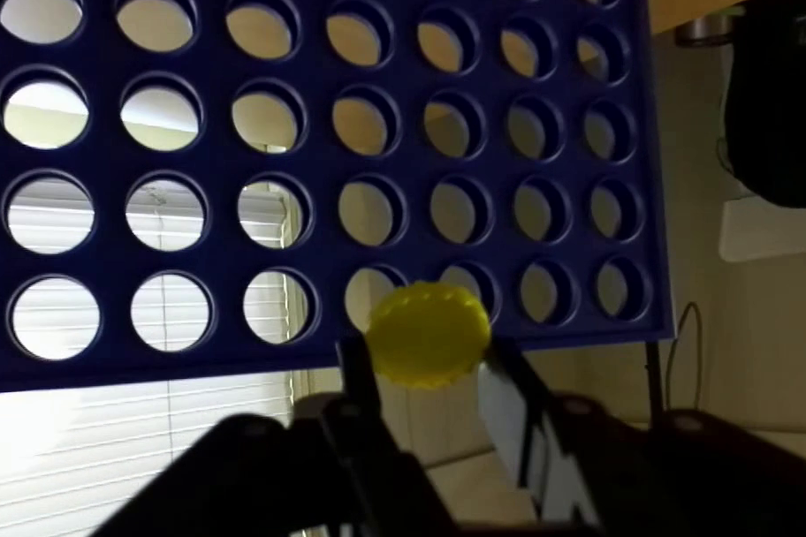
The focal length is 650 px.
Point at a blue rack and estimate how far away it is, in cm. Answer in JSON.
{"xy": [320, 163], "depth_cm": 22.3}
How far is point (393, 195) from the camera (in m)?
0.232
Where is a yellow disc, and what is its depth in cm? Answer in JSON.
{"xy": [429, 335], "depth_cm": 16.4}
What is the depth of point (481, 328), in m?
0.164
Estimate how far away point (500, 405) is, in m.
0.151
